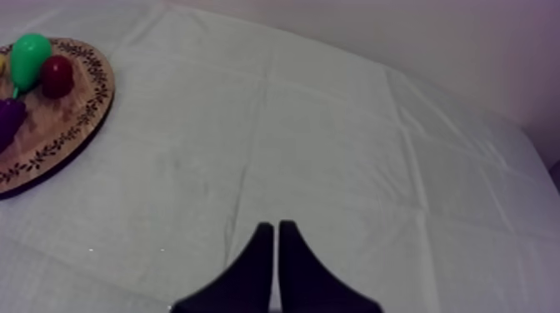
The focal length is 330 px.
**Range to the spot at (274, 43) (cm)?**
55.4

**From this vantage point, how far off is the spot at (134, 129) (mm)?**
343

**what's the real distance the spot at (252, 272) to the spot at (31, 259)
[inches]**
10.4

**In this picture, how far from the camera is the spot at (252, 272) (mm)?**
72

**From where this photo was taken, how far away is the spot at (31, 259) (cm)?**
20.8

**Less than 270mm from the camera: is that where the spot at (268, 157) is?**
No.

